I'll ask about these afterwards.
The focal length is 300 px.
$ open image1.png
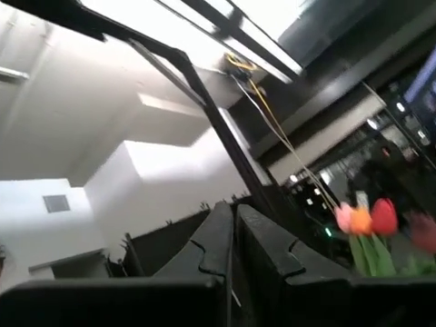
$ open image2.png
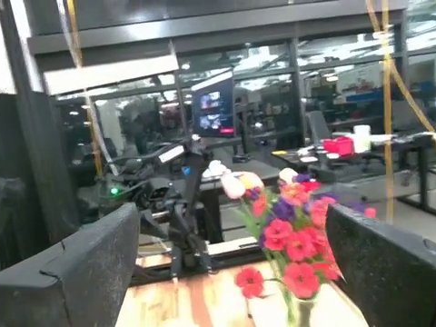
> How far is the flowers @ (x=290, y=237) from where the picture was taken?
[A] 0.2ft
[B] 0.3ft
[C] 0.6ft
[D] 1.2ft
D
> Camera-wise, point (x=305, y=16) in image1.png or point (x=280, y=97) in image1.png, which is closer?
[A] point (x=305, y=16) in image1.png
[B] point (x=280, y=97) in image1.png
A
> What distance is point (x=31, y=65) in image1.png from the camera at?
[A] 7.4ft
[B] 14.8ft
A
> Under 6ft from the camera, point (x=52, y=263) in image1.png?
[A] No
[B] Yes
A
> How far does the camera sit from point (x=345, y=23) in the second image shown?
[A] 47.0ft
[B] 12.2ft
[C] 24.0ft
B
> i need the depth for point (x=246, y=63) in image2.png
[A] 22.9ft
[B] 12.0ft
B
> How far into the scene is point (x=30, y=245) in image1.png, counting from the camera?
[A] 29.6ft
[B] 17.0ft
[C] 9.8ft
C
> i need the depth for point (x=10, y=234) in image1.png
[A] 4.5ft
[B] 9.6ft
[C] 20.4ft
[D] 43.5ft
B
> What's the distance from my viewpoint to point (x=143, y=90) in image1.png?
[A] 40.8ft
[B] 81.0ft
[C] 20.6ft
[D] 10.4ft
D
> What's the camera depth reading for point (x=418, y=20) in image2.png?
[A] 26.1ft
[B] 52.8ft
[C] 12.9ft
C
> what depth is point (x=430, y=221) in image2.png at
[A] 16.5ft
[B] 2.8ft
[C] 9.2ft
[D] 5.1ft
C
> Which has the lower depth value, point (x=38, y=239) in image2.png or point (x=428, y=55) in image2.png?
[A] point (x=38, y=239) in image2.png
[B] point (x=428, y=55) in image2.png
A
